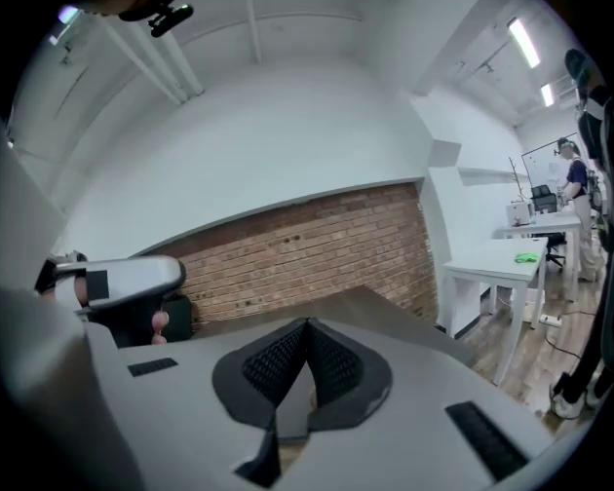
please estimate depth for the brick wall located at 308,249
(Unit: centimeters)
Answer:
95.2 centimeters
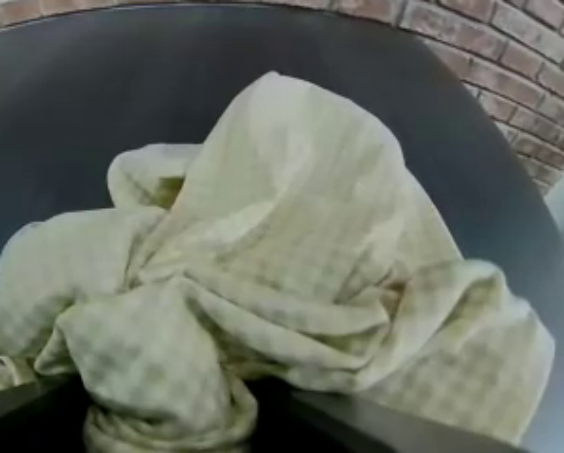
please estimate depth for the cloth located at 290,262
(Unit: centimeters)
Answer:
8.9 centimeters
